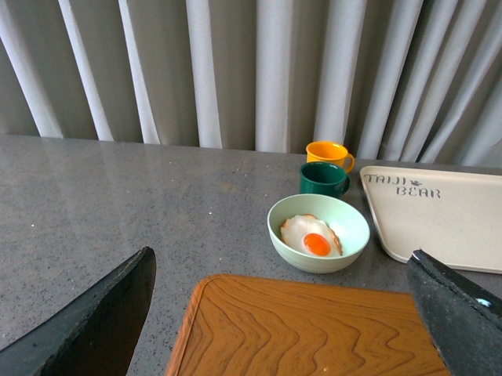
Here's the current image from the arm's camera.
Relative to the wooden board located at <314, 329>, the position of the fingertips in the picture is higher.
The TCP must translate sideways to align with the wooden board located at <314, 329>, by 2.2 inches to the right.
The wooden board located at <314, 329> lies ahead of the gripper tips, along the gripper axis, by 5.1 inches.
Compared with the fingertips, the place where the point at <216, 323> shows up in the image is lower.
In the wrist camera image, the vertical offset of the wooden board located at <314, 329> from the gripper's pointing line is 8.4 inches down.
